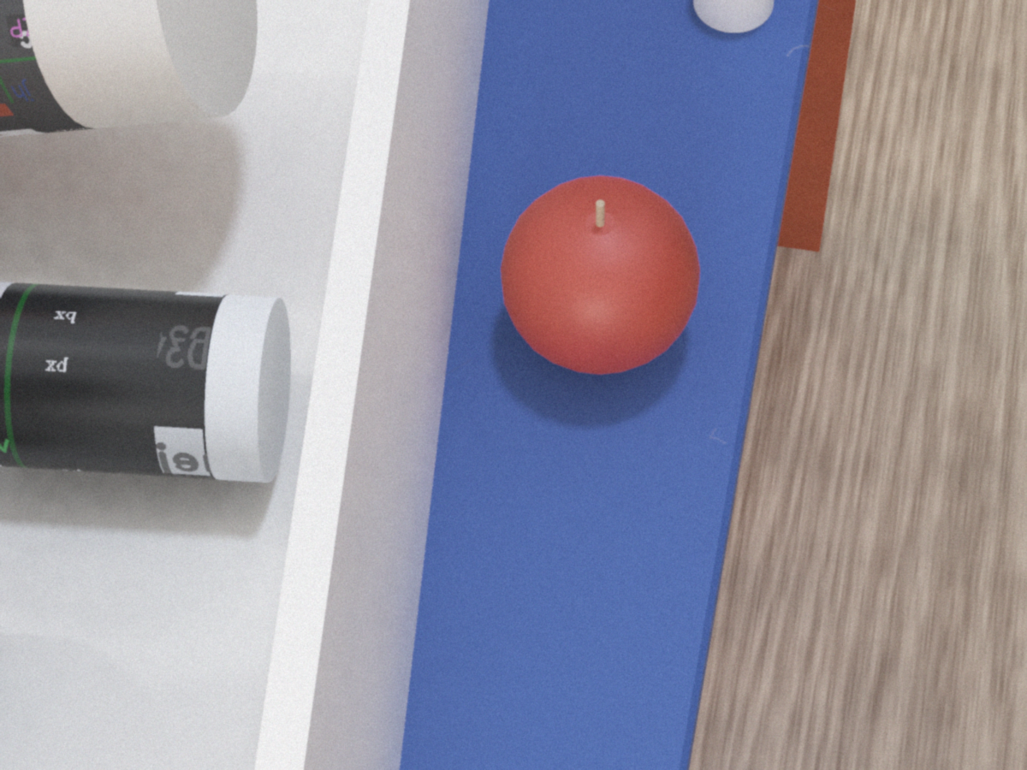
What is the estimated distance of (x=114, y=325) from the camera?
2.196 feet

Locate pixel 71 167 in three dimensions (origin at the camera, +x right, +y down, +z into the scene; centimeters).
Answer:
(-14.4, -7.1, 76.6)

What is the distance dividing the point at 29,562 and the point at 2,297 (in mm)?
79

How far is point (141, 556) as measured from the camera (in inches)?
27.27

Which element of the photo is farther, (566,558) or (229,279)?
(229,279)

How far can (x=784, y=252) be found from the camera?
1491mm

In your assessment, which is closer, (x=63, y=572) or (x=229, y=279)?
(x=63, y=572)

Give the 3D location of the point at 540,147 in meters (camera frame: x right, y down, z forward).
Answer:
(0.009, -0.078, 0.767)

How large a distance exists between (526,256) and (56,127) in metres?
0.14

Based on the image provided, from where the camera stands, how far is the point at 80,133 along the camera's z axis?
77.2 cm

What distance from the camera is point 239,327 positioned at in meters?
0.67

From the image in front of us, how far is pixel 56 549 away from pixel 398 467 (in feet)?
0.44

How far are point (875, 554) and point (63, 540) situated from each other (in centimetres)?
77.0

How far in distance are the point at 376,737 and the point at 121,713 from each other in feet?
0.33

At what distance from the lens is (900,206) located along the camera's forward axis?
150.7 cm

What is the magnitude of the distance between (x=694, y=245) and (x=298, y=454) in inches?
5.30

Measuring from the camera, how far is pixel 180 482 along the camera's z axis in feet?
2.31

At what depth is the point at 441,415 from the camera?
71.7 cm

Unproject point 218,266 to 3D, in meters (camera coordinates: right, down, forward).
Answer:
(-0.093, -0.038, 0.744)

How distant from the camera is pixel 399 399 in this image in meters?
0.61
